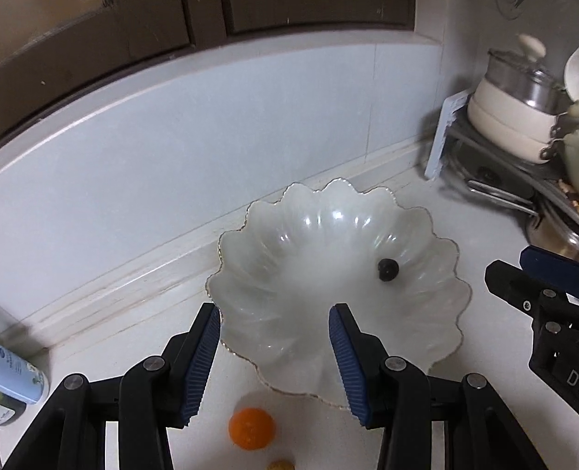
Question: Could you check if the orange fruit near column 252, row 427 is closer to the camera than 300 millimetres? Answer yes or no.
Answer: yes

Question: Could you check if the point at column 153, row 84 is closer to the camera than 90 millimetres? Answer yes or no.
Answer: no

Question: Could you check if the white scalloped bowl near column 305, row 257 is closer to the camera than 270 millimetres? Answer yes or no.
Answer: no

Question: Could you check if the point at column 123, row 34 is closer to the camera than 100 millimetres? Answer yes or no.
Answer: no

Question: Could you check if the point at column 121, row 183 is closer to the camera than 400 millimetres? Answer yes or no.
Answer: yes

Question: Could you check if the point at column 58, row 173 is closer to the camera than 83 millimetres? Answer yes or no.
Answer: no

